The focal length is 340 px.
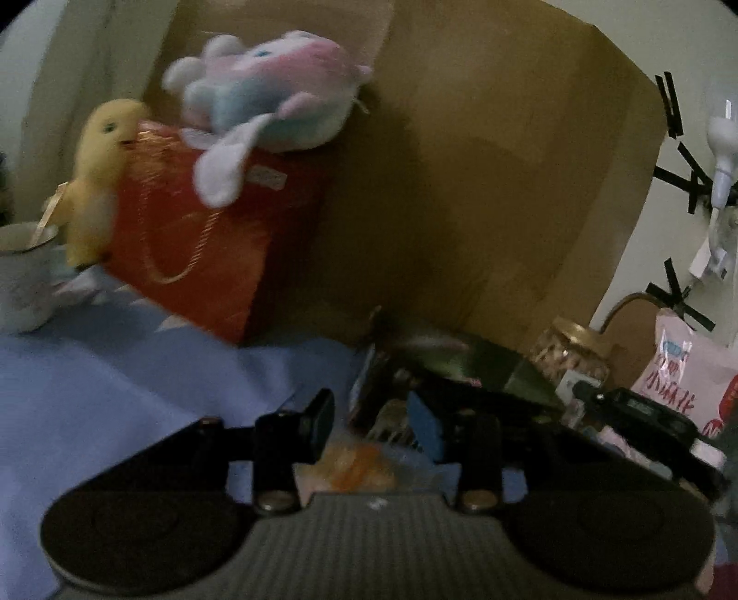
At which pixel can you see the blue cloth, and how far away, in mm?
[116,393], 201 mm

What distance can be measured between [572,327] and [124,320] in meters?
0.487

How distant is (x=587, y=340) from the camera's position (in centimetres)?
34.8

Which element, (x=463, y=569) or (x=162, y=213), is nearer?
(x=463, y=569)

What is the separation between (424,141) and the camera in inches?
14.14

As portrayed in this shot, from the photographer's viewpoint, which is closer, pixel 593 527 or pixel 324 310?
pixel 593 527

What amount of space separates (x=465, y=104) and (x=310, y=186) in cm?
20.5

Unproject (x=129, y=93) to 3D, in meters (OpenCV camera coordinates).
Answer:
(-0.388, -0.351, 0.344)

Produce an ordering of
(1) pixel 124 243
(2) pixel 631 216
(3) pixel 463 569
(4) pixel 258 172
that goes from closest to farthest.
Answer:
(3) pixel 463 569 → (4) pixel 258 172 → (1) pixel 124 243 → (2) pixel 631 216

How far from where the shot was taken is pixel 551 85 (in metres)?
0.309

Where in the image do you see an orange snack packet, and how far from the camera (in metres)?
(360, 466), 0.214 metres

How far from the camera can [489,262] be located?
40.6 centimetres

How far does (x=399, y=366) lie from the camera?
0.855 ft

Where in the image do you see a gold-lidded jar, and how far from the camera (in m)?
(572, 351), 0.357 m

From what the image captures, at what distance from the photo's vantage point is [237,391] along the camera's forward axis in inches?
10.47

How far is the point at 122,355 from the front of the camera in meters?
0.234

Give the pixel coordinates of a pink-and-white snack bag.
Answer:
[687, 383]

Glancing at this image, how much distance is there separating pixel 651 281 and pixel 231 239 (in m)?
0.556

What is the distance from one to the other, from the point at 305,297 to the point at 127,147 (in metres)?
0.295

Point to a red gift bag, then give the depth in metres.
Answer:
(194, 239), 0.292 metres

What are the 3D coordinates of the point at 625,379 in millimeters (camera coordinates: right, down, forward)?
(382, 96, 422)

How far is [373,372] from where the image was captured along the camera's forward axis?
26.4cm

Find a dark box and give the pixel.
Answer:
(461, 365)
